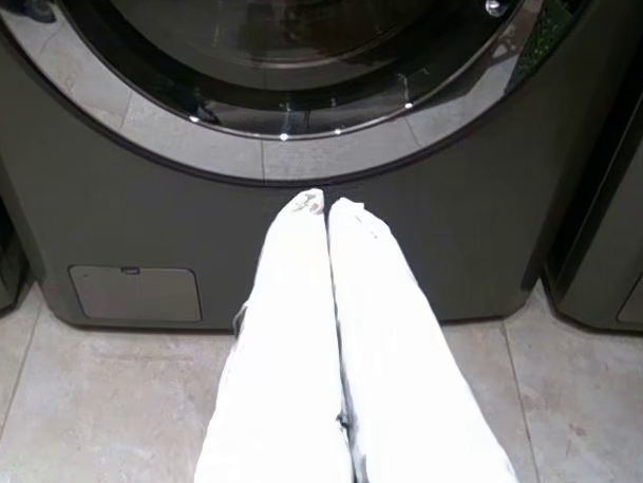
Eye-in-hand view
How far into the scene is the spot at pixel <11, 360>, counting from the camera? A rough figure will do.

90 cm

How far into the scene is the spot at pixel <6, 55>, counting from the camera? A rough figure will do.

61 cm

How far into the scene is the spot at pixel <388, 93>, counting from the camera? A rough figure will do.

67 cm

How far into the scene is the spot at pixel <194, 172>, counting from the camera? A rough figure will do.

71 cm

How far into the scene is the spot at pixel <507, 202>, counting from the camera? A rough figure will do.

79 cm

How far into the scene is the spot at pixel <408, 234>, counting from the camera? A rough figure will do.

82 cm

